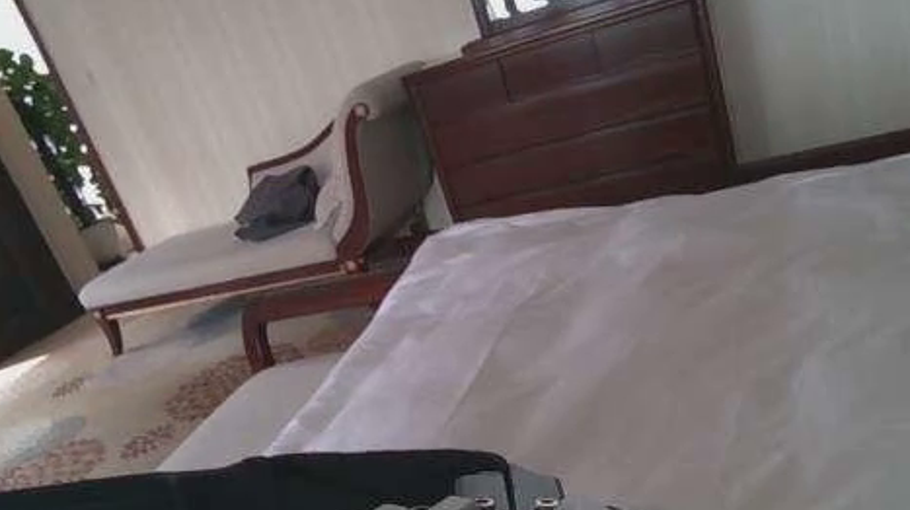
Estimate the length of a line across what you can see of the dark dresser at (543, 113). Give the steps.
Real size ≈ 112.8 cm
Opposite edges: (428, 135), (719, 81)
Size in the image = sqrt((719 - 428)^2 + (135 - 81)^2) = 296 px
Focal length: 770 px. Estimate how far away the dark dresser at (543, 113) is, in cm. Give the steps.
Distance = focal length * real size / size in the image = 770 * 112.8 / 296 = 293.4 cm
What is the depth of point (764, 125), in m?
3.168
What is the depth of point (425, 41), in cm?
342.7
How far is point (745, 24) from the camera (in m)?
3.020
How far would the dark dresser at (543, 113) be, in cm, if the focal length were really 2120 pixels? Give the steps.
Distance = focal length * real size / size in the image = 2120 * 112.8 / 296 = 807.9 cm
